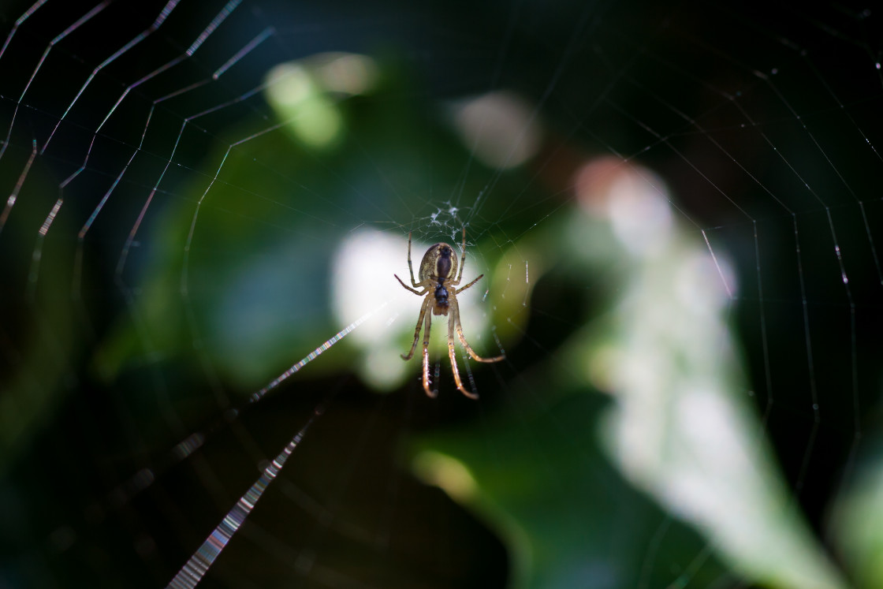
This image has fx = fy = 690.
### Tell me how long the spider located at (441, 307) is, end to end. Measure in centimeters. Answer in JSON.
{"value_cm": 1.6}

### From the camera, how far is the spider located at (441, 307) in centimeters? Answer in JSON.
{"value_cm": 7.3}

